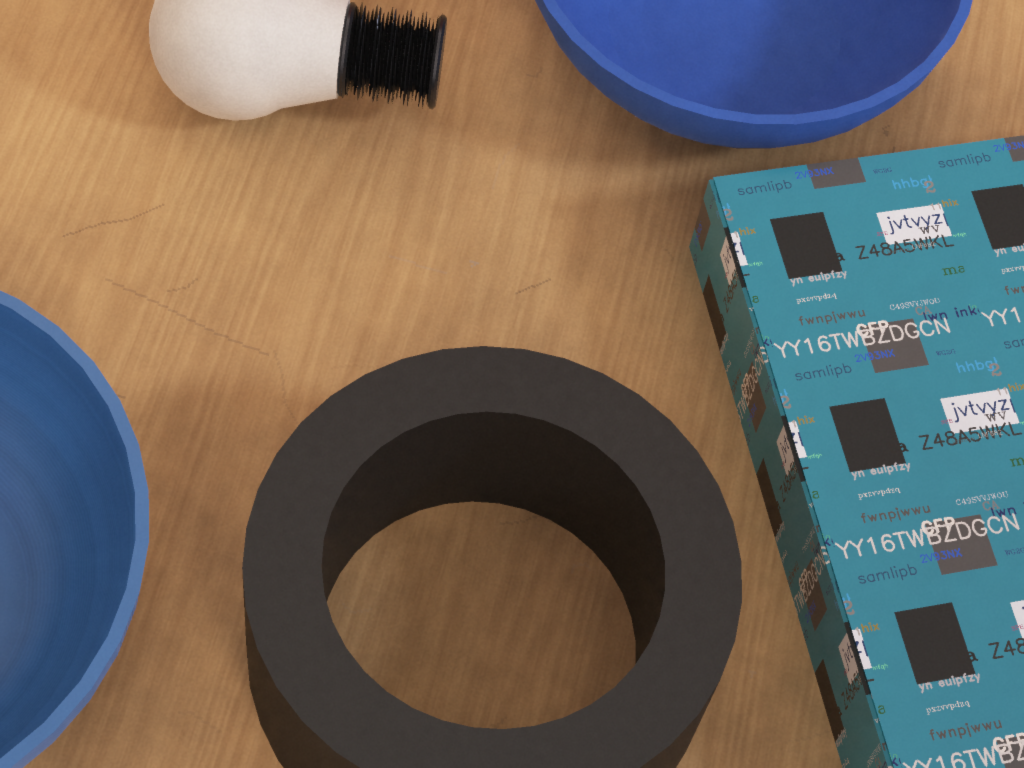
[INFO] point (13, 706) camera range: 49.6 cm.
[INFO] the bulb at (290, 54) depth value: 56.1 cm.
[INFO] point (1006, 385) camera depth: 53.3 cm.
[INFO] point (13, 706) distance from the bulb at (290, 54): 17.9 cm.
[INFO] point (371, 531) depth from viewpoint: 53.2 cm.
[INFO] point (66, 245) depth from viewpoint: 56.8 cm.
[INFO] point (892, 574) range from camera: 50.7 cm.
